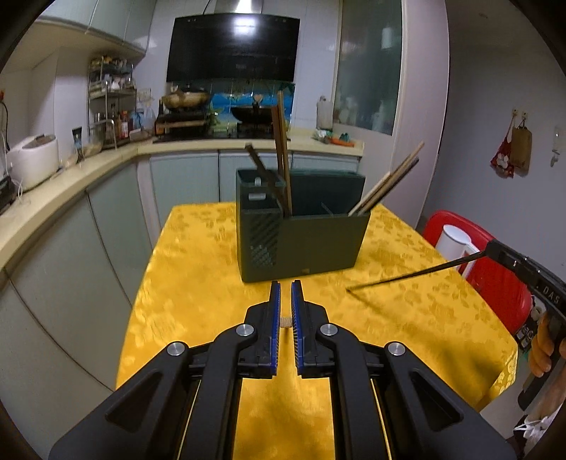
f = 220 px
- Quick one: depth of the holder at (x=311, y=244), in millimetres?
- Close to 335 mm.
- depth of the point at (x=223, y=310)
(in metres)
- It's 0.29 m away.
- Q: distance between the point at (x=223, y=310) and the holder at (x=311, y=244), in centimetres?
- I get 16 cm.
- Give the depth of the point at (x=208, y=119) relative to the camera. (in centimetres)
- Depth: 112 cm.
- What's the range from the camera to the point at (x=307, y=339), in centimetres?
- I'd say 8 cm.
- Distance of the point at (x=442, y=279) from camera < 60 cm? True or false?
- True.
